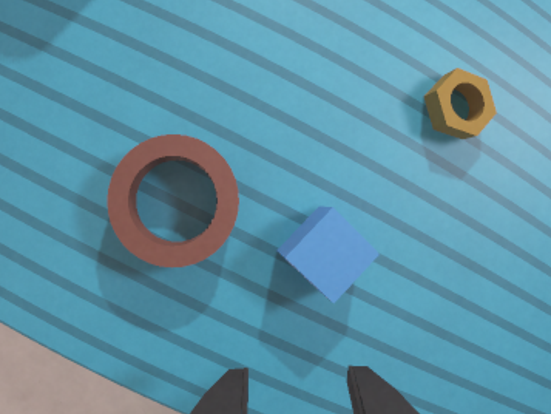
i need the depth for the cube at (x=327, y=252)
17.5 cm

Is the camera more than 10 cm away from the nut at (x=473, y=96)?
Yes

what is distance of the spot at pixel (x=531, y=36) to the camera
21.1 cm

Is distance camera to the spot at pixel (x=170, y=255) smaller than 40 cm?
Yes

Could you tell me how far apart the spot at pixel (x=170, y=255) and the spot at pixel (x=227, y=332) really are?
4.4 cm

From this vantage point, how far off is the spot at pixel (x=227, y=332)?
19.5 cm

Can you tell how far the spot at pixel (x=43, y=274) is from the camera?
18.5 cm

